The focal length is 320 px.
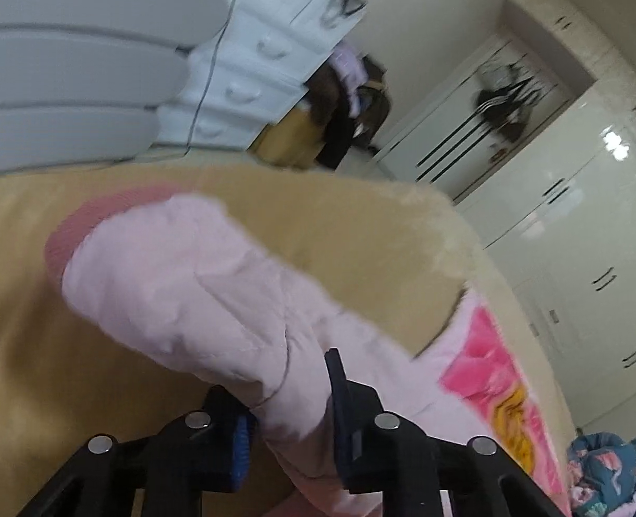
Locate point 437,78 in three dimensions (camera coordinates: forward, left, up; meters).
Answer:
(2.532, -1.143, 1.691)

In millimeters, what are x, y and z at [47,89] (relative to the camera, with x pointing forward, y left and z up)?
(435, 565, 384)

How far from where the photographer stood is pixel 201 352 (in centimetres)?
7.6

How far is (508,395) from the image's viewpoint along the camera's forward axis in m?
0.41

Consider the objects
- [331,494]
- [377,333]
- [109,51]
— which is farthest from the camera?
[109,51]

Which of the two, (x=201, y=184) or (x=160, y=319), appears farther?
(x=201, y=184)

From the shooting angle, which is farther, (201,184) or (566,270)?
(566,270)

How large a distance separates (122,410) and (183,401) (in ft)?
0.11

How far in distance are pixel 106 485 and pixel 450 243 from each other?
87.1 cm

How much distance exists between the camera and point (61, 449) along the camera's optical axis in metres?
0.08

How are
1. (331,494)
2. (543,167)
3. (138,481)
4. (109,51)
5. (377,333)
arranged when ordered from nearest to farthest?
1. (138,481)
2. (331,494)
3. (377,333)
4. (109,51)
5. (543,167)

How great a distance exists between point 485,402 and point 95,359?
44.1cm

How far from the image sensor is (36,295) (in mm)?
116

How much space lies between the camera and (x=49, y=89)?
44.1 centimetres

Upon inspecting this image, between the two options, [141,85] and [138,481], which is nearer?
[138,481]

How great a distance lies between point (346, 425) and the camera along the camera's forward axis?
0.245ft

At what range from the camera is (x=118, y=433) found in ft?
0.36

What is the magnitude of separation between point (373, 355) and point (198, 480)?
0.521ft

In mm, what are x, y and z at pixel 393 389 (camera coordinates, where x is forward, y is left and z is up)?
(187, -49, -82)

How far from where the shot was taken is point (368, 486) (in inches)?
2.43

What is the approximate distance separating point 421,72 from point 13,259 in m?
2.88

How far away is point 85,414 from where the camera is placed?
0.10m

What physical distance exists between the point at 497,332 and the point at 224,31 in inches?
40.35
